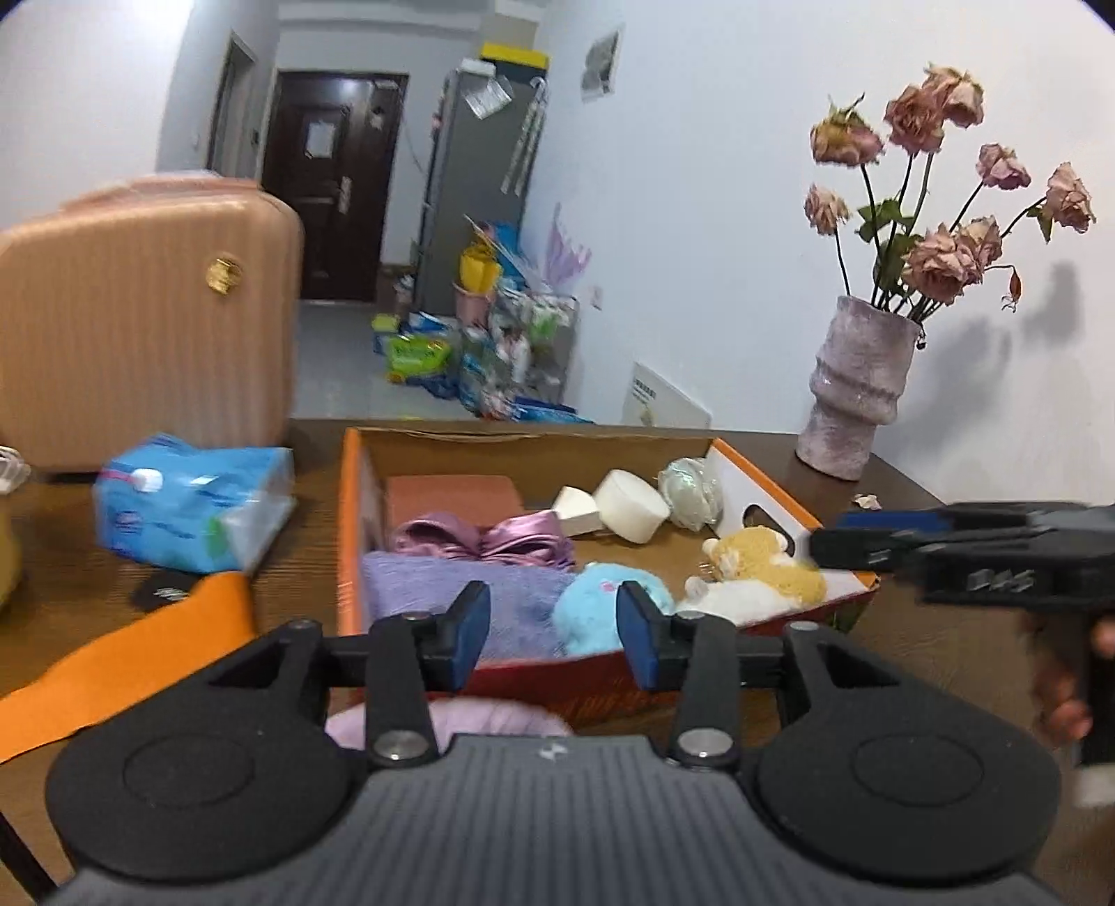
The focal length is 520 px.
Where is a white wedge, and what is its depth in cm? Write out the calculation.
Position in the image: (577, 507)
Opposite edges: (565, 486), (584, 533)
Span in the image = sqrt((584 - 565)**2 + (533 - 486)**2) = 51 px
True span ~ 4.1 cm
Depth = focal length * true span / span in the image = 520 * 4.1 / 51 = 41.8 cm
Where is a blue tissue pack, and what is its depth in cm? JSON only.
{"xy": [196, 506], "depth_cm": 27.7}
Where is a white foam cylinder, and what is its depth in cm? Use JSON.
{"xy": [631, 514], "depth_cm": 40.5}
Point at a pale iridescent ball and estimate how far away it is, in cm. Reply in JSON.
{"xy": [687, 481], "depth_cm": 42.5}
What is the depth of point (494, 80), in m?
2.281
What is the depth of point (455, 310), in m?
2.917
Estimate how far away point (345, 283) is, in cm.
411.5
